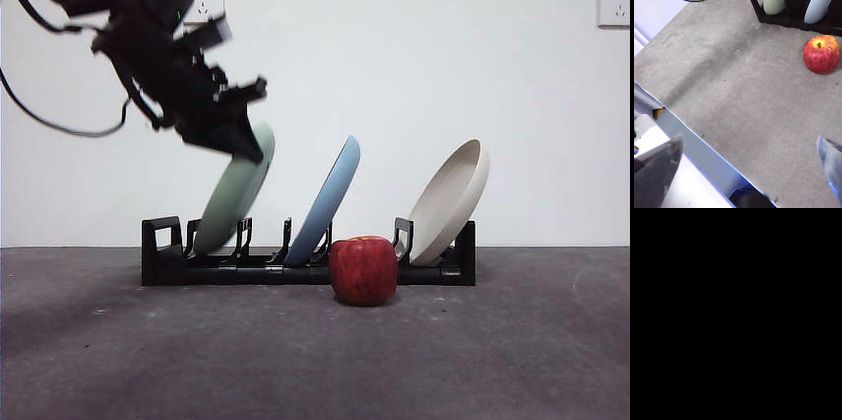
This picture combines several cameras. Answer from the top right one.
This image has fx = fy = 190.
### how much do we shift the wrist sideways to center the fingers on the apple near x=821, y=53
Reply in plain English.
Laterally, the apple near x=821, y=53 lies away from the gripper tips by 13.4 cm right.

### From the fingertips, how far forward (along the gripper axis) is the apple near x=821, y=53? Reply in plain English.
The forward offset of the apple near x=821, y=53 from the gripper's fingertips along the approach axis is 26.5 cm.

